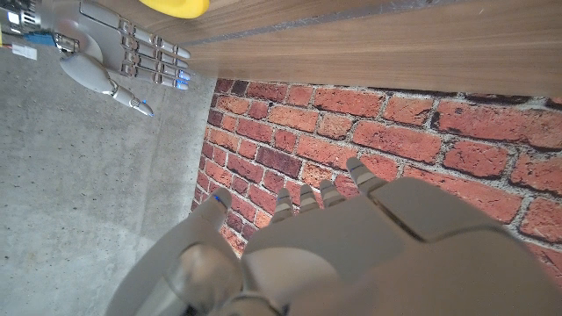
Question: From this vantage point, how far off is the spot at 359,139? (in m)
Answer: 0.500 metres

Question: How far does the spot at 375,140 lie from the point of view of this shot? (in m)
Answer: 0.478 metres

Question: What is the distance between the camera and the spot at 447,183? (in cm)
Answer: 39.4 centimetres

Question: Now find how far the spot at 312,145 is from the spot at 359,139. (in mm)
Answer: 134 millimetres

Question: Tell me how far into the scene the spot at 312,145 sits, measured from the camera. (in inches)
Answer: 22.8 inches

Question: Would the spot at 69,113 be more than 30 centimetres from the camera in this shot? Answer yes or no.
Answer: yes

